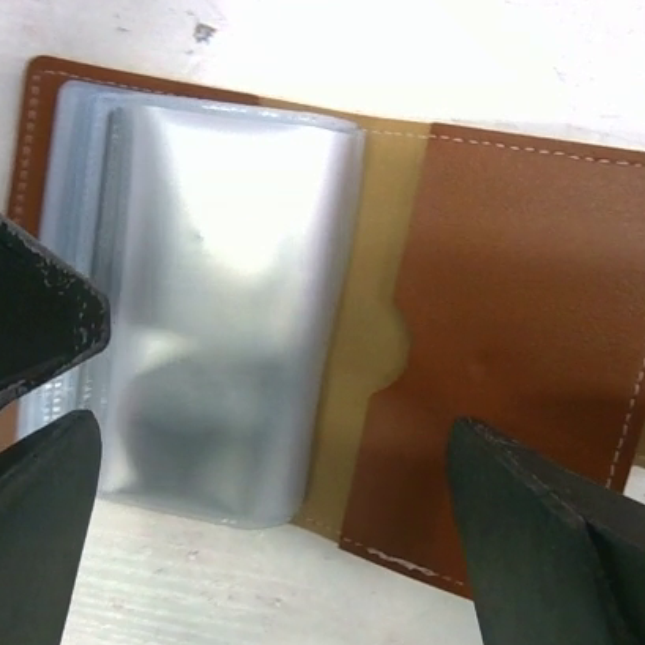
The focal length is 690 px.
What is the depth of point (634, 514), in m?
0.090
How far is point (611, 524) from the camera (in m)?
0.086
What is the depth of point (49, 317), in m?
0.126
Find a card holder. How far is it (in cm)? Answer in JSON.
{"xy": [524, 245], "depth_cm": 15.0}
